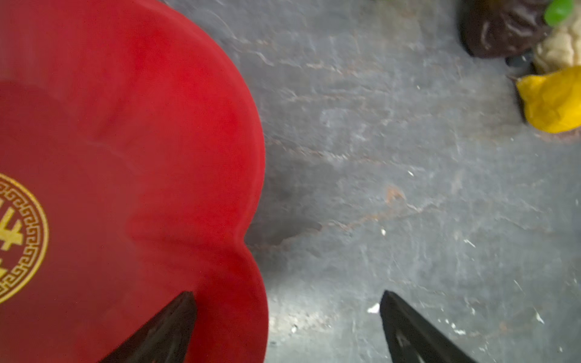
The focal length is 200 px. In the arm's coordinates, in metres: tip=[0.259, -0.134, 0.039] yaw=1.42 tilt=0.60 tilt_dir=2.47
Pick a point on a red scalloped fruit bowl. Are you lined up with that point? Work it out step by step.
Red scalloped fruit bowl: at (126, 157)
Spot straight below the gripper: (267, 273)
Error right in the image ≈ -0.076 m
Error up in the image ≈ 0.065 m
Image right, in the arm's axes = (cos(yaw), sin(yaw)) = (cos(1.42), sin(1.42)) = (0.150, 0.989)
Image up, in the arm's axes = (-sin(yaw), cos(yaw)) = (-0.989, 0.150)
Move = error right · image right + error up · image up = -0.076 · (0.150, 0.989) + 0.065 · (-0.989, 0.150) = (-0.076, -0.065) m
New position = tip + move = (0.259, -0.134) + (-0.076, -0.065) = (0.183, -0.199) m
Length of the move = √((-0.076)² + (-0.065)²) = 0.100 m
Lined up (within 0.02 m)? 0.100 ≥ 0.02, so no
